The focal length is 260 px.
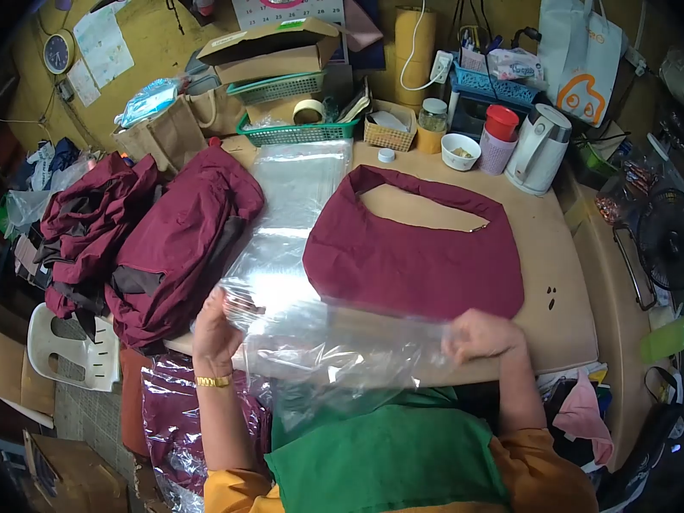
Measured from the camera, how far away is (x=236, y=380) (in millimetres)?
558

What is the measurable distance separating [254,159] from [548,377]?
89.6 centimetres

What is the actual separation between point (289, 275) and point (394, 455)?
0.36 meters

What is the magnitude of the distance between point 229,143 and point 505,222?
2.607 feet

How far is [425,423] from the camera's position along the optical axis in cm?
22.5

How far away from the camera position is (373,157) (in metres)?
0.64

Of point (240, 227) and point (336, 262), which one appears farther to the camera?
point (240, 227)

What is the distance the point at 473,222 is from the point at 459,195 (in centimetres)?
6.3

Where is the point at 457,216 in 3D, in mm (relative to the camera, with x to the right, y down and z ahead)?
(238, -85, 505)

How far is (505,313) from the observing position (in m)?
0.38

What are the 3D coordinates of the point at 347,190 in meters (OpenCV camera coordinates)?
(0.010, -0.128, 0.498)

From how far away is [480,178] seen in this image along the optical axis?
568 millimetres

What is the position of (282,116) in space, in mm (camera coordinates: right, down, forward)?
(-204, -479, 795)

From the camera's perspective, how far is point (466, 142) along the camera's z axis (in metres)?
0.58

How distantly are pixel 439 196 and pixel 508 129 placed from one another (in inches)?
9.77

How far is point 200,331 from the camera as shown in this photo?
11.48 inches

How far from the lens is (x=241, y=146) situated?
710 mm

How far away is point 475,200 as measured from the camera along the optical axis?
1.556 feet

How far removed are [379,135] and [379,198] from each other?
0.588ft
